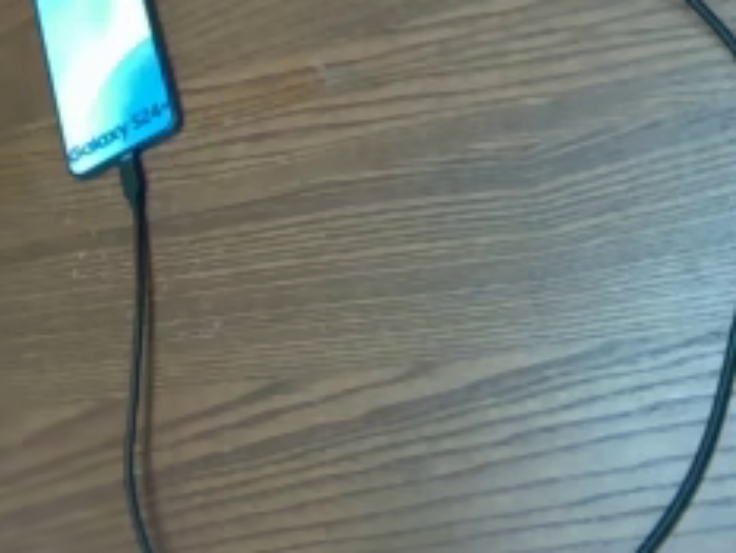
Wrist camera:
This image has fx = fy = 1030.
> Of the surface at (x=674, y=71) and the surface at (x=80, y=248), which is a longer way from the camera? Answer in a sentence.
Between the surface at (x=674, y=71) and the surface at (x=80, y=248), the one lying at greater depth is the surface at (x=80, y=248).
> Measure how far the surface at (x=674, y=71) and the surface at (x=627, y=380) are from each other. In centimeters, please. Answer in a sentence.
Measured in 3D, the distance from the surface at (x=674, y=71) to the surface at (x=627, y=380) is 13.2 cm.
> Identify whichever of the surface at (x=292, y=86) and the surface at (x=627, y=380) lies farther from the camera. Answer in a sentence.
Of the surface at (x=292, y=86) and the surface at (x=627, y=380), the more remote from the camera is the surface at (x=292, y=86).
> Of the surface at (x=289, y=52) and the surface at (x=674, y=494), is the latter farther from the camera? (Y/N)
N.
